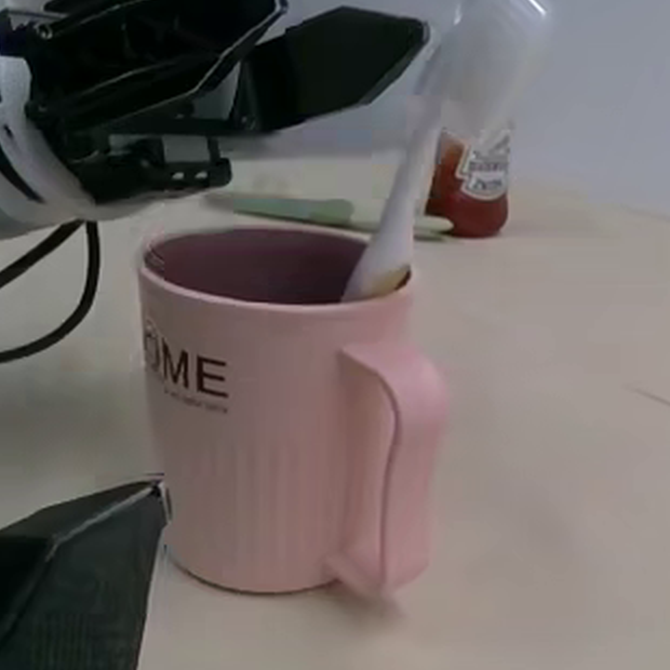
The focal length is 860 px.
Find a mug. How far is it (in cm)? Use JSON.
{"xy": [271, 444], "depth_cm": 23.3}
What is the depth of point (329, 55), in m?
0.268
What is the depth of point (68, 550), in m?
0.075
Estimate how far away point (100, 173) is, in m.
0.270
